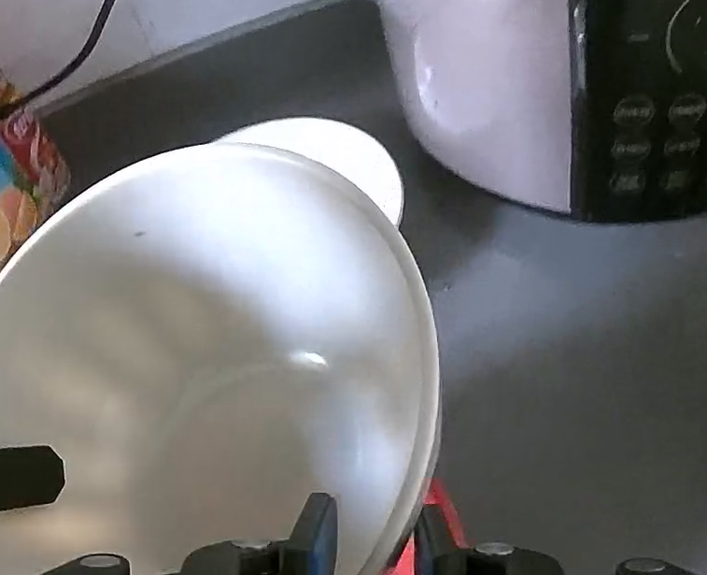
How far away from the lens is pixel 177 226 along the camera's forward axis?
19.5cm

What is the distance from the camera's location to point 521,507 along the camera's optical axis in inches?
12.26

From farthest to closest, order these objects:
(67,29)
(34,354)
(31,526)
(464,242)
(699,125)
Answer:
1. (67,29)
2. (464,242)
3. (699,125)
4. (34,354)
5. (31,526)

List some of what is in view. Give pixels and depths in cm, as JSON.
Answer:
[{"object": "rice cooker", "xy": [619, 39], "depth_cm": 26.8}]

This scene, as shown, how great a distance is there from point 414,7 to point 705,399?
249 millimetres

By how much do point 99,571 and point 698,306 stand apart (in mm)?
354

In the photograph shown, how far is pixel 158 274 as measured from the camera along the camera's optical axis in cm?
20.2

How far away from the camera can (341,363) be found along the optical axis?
195 mm

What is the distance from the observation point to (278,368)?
0.21m

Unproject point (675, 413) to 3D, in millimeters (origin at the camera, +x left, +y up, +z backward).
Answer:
(-163, -62, -321)

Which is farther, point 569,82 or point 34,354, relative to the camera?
point 569,82

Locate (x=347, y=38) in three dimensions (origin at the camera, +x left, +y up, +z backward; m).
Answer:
(0.005, 0.204, -0.545)

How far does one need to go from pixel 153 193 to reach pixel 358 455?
9.2 centimetres

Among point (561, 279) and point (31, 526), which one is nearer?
point (31, 526)

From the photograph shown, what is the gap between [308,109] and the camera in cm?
52.3

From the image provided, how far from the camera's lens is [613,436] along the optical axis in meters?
0.32

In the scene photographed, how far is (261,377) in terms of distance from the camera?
0.684ft

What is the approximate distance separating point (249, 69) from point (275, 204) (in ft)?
1.33
